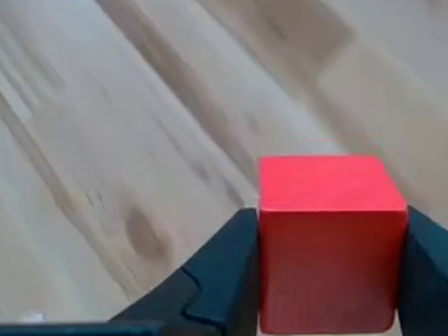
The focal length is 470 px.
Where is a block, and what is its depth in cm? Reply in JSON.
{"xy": [333, 211], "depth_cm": 9.0}
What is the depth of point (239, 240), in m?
0.087
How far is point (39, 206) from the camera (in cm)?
28.1
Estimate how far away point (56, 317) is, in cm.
27.0
